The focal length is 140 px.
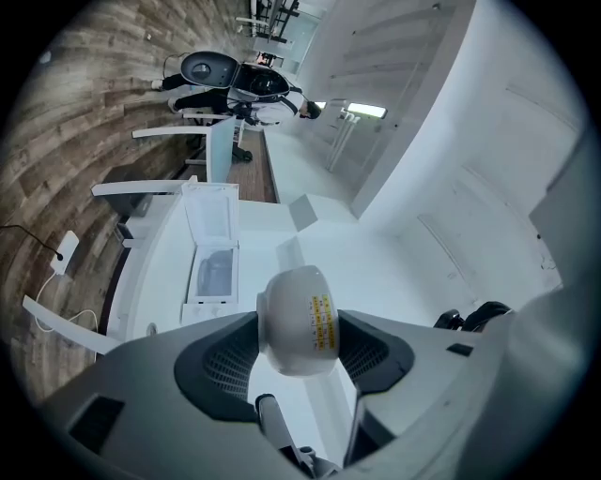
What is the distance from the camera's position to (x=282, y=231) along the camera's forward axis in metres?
1.112

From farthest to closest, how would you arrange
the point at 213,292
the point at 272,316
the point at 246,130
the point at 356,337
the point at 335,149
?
the point at 246,130 → the point at 335,149 → the point at 213,292 → the point at 272,316 → the point at 356,337

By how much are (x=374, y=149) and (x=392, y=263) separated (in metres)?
1.960

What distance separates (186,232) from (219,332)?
693 millimetres

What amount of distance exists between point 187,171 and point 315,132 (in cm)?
375.2

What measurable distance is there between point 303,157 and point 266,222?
2616 mm

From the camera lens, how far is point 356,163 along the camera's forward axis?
8.138ft

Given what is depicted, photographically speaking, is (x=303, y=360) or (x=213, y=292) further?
(x=213, y=292)

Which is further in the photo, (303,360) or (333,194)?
(333,194)

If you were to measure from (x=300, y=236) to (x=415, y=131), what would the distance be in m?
1.287

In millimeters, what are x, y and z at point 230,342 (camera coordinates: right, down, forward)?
(-39, 58, 65)

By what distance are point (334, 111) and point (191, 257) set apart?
4.200 m

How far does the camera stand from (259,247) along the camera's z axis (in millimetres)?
1157

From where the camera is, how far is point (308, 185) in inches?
79.73

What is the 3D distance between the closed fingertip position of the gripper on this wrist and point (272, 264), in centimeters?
102.0

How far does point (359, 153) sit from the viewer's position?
239.5 cm

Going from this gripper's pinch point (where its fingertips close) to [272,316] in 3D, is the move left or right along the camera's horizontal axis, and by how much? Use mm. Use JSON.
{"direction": "left", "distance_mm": 28}

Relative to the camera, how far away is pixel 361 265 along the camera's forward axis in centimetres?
119.9

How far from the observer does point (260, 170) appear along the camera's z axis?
2144 mm

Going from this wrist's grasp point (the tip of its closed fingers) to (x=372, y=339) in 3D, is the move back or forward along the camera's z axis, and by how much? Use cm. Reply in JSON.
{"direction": "back", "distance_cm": 4.9}

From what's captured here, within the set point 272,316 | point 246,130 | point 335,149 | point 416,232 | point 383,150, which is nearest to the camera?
point 272,316

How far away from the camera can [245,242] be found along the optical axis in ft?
3.536

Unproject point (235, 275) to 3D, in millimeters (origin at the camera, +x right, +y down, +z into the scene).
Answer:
(-321, 172, 653)

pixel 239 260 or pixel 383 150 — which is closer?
pixel 239 260

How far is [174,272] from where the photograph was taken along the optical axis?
43.3 centimetres

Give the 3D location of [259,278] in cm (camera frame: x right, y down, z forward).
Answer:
(-29.4, 27.9, 98.2)

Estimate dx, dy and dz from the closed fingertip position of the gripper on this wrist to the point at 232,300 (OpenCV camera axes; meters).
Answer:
(-0.311, 0.216, 0.460)
